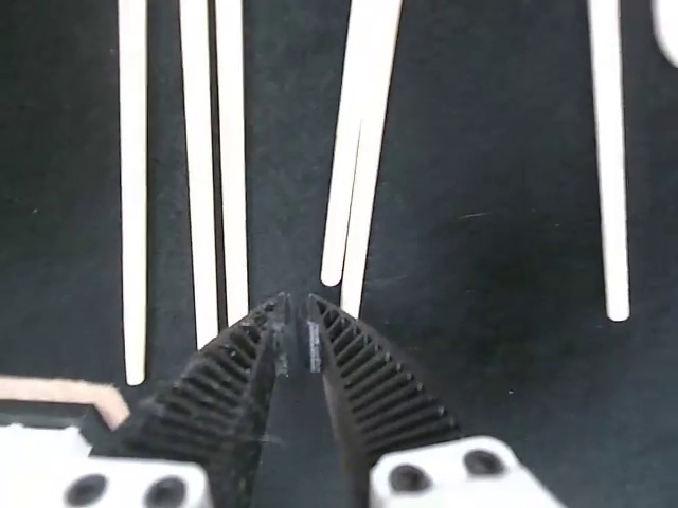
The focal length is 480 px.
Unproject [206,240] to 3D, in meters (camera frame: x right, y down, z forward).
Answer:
(-0.035, -0.002, 0.132)

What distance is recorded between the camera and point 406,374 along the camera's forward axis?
0.100 m

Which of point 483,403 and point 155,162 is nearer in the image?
point 155,162

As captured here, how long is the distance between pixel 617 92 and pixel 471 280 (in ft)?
0.212

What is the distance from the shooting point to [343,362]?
0.107 metres

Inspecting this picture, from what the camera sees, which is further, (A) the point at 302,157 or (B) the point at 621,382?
(B) the point at 621,382

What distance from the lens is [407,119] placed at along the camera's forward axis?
0.128m

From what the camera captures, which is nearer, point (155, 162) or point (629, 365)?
point (155, 162)

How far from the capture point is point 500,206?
14.0 centimetres

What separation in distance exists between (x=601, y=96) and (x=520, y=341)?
0.252 ft

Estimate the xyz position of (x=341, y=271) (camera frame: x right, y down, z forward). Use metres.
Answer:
(0.003, 0.007, 0.142)

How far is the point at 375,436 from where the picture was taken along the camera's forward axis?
87 mm

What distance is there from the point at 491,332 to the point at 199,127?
0.352 feet

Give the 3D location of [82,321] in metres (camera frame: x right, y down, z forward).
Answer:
(-0.071, 0.021, 0.136)

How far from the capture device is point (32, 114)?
117 millimetres

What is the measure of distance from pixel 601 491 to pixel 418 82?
0.169 meters

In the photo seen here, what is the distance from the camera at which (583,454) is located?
178 millimetres

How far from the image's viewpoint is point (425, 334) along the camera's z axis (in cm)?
15.3

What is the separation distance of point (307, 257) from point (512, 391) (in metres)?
0.086

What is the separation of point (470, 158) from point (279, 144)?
5.3 centimetres

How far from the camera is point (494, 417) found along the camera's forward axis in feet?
0.550
